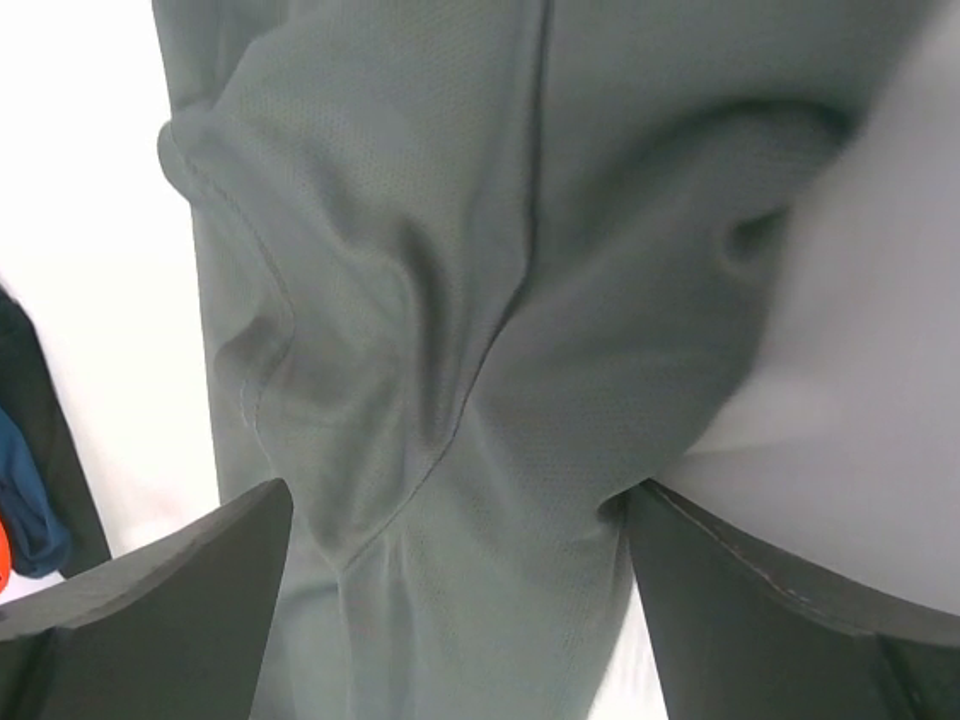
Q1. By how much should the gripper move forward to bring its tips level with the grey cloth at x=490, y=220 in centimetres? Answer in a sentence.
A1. The forward distance from the fingertips along the tool axis to the grey cloth is 4.1 cm.

